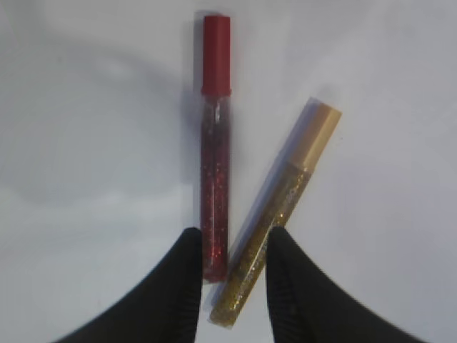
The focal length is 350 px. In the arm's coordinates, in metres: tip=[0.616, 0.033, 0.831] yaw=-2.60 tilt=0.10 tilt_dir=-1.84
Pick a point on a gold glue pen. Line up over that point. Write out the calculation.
Gold glue pen: at (318, 121)
Spot straight below the gripper: (226, 199)
Gap right in the picture ≈ 0.043 m
Gap up in the picture ≈ 0.038 m
Picture right, in the arm's axes = (cos(yaw), sin(yaw)) = (cos(-2.60), sin(-2.60)) = (-0.857, -0.516)
Picture up, in the arm's axes = (-sin(yaw), cos(yaw)) = (0.516, -0.857)
Move = gap right · picture right + gap up · picture up = 0.043 · (-0.857, -0.516) + 0.038 · (0.516, -0.857) = (-0.017, -0.055) m
Goal = tip + move = (0.616, 0.033) + (-0.017, -0.055) = (0.599, -0.022) m
Distance to move = √((-0.017)² + (-0.055)²) = 0.058 m
Lined up already (within 0.02 m)? 0.058 ≥ 0.02, so no
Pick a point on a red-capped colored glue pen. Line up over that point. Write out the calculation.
Red-capped colored glue pen: at (216, 92)
Spot straight below the gripper: (226, 199)
Gap right in the picture ≈ -0.005 m
Gap up in the picture ≈ 0.052 m
Picture right, in the arm's axes = (cos(yaw), sin(yaw)) = (cos(-2.60), sin(-2.60)) = (-0.857, -0.516)
Picture up, in the arm's axes = (-sin(yaw), cos(yaw)) = (0.516, -0.857)
Move = gap right · picture right + gap up · picture up = -0.005 · (-0.857, -0.516) + 0.052 · (0.516, -0.857) = (0.031, -0.042) m
Goal = tip + move = (0.616, 0.033) + (0.031, -0.042) = (0.647, -0.009) m
Distance to move = √(0.031² + (-0.042)²) = 0.052 m
Lined up already (within 0.02 m)? 0.052 ≥ 0.02, so no
